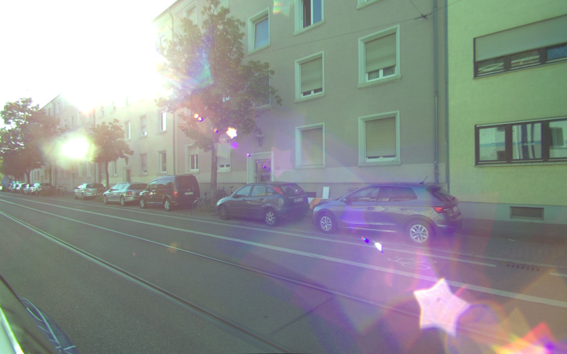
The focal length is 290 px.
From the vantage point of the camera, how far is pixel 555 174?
8.12 m

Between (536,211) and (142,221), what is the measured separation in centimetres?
1331

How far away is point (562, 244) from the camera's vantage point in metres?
6.79

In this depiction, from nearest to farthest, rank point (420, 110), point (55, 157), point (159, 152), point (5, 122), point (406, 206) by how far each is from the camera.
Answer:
1. point (406, 206)
2. point (420, 110)
3. point (159, 152)
4. point (55, 157)
5. point (5, 122)

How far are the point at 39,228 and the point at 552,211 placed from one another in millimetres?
15938

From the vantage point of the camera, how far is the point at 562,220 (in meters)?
8.04

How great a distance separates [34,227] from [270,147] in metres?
9.99

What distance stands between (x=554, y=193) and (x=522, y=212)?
91 centimetres

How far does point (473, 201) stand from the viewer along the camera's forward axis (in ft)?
31.1

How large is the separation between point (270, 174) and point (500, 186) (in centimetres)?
977

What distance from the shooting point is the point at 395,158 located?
1160cm

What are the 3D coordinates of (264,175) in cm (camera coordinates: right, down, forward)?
(-81, -3, 1594)

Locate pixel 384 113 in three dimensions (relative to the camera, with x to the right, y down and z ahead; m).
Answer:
(4.06, -2.35, 11.30)

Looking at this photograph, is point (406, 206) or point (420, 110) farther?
point (420, 110)

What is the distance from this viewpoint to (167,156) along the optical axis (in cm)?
2238

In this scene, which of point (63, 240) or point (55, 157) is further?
point (55, 157)

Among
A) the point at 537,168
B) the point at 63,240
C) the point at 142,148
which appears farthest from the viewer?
the point at 142,148

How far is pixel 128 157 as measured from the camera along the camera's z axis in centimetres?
2706

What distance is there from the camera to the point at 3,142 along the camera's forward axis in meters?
40.4

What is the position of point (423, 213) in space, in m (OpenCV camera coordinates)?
(3.35, 0.84, 6.84)

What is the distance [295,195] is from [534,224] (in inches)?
273

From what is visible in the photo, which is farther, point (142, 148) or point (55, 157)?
point (55, 157)

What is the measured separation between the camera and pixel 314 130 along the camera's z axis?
1366 cm
